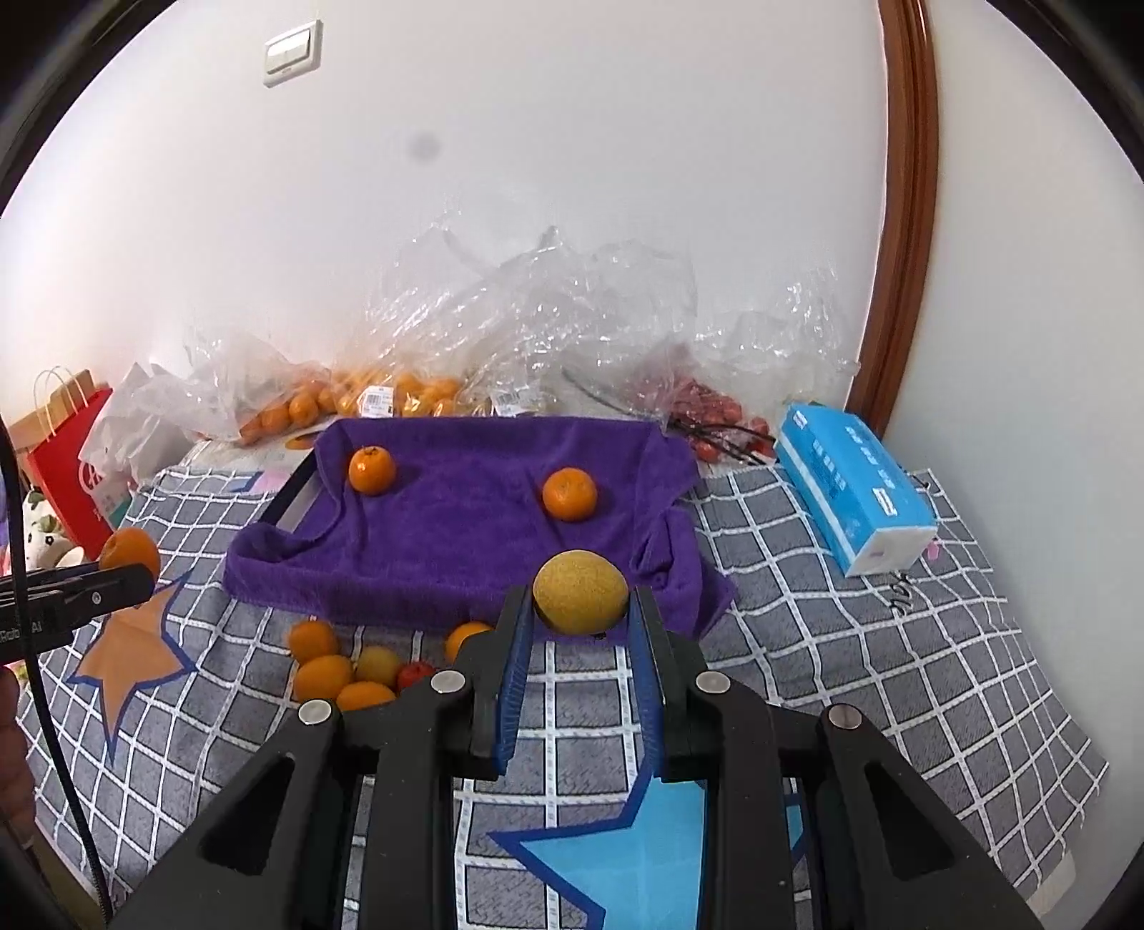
**Question:** Turning the camera which way, left or right, would succeed in moving the blue tissue pack toward the centre of the frame?
[A] left
[B] right
**Answer:** B

**Question:** Suppose something hits the rough yellow-green round fruit at pixel (578, 589) on the side opposite the blue tissue pack. Does the rough yellow-green round fruit at pixel (578, 589) move right or left in the image?
[A] right
[B] left
**Answer:** A

**Question:** If a lidar swept both from the same distance, which of the blue tissue pack or the rough yellow-green round fruit at pixel (578, 589) would it hit with more beams?
[A] the blue tissue pack
[B] the rough yellow-green round fruit
**Answer:** A

**Question:** If a gripper carried one of them right in front of its camera, which would leave less of the scene visible, the rough yellow-green round fruit at pixel (578, 589) or the blue tissue pack?
[A] the rough yellow-green round fruit
[B] the blue tissue pack
**Answer:** B

